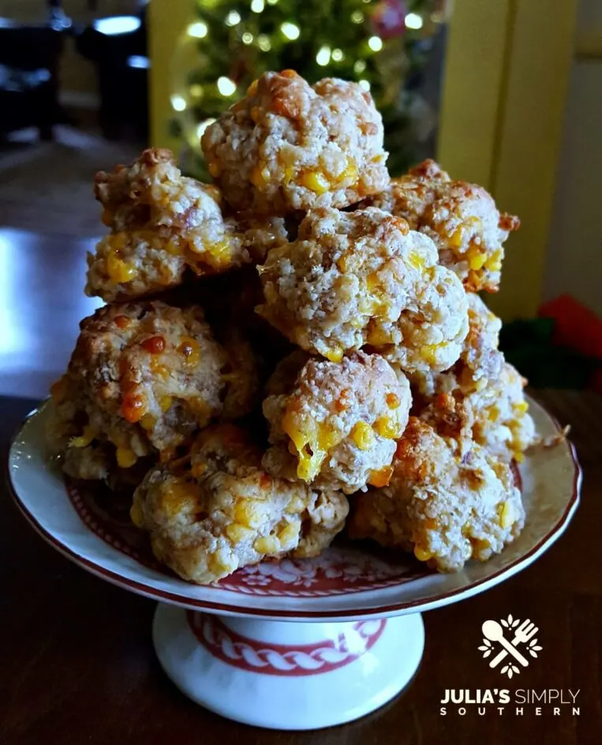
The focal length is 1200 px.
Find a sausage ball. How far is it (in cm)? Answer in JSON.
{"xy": [230, 510], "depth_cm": 35.8}
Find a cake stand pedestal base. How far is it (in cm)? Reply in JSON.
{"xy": [288, 665], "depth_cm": 39.7}
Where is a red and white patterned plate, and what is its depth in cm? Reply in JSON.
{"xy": [285, 579], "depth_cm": 36.6}
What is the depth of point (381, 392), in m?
0.357
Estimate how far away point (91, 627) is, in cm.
41.0
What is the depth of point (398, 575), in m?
0.369
